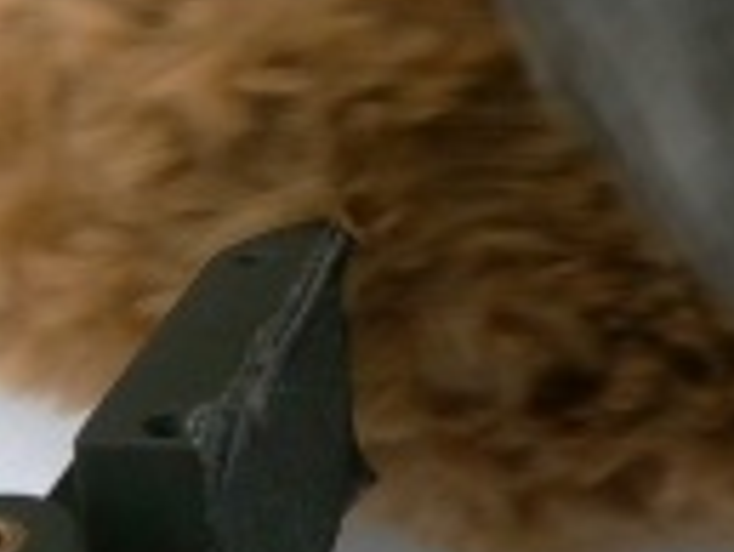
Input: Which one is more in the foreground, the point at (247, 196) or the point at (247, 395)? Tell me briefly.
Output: The point at (247, 395) is closer to the camera.
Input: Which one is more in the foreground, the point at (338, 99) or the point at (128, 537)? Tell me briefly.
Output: The point at (128, 537) is closer to the camera.
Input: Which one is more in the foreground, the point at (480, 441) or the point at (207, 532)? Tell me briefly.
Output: The point at (207, 532) is closer to the camera.
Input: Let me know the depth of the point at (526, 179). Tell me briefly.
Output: The depth is 9 cm.
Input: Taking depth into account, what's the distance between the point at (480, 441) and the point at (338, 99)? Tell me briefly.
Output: roughly 3 cm
